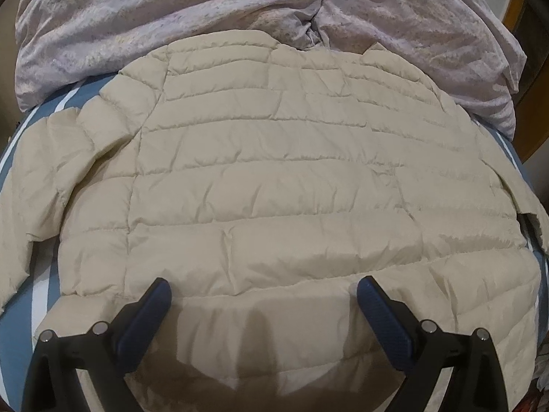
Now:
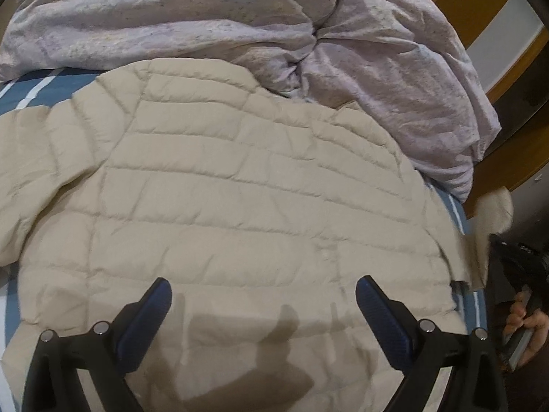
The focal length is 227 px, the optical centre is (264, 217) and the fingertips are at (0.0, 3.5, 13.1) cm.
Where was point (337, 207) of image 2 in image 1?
[386, 136]
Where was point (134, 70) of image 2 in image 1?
[154, 55]
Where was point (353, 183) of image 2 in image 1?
[397, 114]
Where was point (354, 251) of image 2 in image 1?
[414, 177]
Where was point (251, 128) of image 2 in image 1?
[279, 76]
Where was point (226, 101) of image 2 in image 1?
[249, 58]
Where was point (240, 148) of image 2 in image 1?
[273, 92]
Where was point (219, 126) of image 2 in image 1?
[247, 79]
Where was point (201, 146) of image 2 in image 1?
[233, 96]
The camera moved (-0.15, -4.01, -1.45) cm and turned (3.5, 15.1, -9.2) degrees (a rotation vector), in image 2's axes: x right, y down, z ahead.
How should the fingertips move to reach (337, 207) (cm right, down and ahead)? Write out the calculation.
Same point in image 1: (386, 136)
Lens distortion: too large to triangulate
Depth ≈ 22.9 cm
Right of the camera ≈ 7.6 cm
Down from the camera ≈ -1.0 cm
From the fingertips = (right, down, depth) − fingertips = (7.6, -1.0, 22.9) − (0.0, 3.5, 13.1) = (7.6, -4.5, 9.8) cm
Is that point where the fingertips would close? no
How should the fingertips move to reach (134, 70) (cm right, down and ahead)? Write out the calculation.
Same point in image 1: (154, 55)
Lens distortion: too large to triangulate
Depth ≈ 19.0 cm
Right of the camera ≈ -15.2 cm
Down from the camera ≈ -17.1 cm
From the fingertips = (right, down, depth) − fingertips = (-15.2, -17.1, 19.0) − (0.0, 3.5, 13.1) = (-15.2, -20.6, 5.9) cm
Is that point where the fingertips would close? no
